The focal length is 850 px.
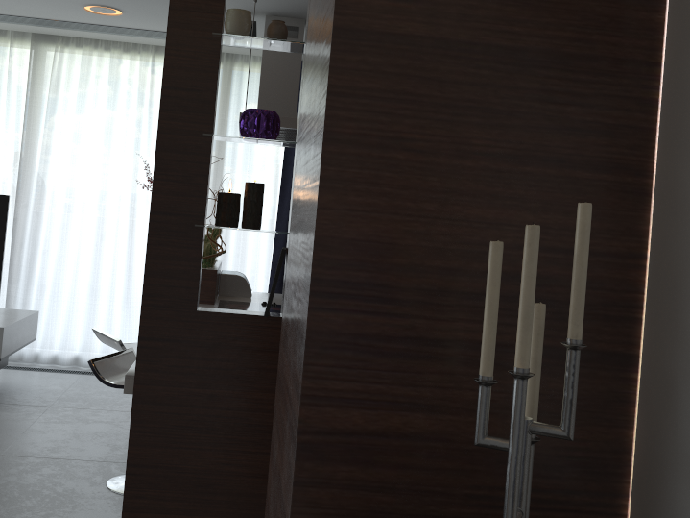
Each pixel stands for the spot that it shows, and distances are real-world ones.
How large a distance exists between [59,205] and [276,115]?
4339 millimetres

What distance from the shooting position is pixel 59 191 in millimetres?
6552

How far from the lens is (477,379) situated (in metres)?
0.89

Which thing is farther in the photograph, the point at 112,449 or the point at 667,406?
the point at 112,449

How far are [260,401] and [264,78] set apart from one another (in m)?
2.92

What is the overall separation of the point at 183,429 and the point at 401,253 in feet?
6.06

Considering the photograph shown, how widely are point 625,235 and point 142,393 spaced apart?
1950mm

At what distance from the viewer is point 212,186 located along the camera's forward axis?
6624 millimetres

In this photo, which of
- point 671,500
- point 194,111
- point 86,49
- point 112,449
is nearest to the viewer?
point 671,500

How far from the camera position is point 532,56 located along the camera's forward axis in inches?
42.5

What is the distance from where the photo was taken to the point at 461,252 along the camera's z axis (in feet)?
3.55

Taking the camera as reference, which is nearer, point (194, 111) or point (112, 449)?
point (194, 111)

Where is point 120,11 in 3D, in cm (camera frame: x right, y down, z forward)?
(-146, -161, 537)

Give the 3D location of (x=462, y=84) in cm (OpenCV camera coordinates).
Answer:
(15, -22, 107)

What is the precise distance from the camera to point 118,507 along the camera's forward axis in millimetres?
3698

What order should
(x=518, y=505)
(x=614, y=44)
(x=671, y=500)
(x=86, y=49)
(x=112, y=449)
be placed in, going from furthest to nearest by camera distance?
(x=86, y=49) → (x=112, y=449) → (x=614, y=44) → (x=671, y=500) → (x=518, y=505)

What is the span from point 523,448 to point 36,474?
3650 millimetres

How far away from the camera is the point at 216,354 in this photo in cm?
274

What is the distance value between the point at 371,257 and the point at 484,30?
323 millimetres

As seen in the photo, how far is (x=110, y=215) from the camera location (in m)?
6.61

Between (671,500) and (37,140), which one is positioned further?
(37,140)

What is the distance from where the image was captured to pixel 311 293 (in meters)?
1.06

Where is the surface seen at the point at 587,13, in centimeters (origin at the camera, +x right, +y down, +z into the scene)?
(31, -32, 109)
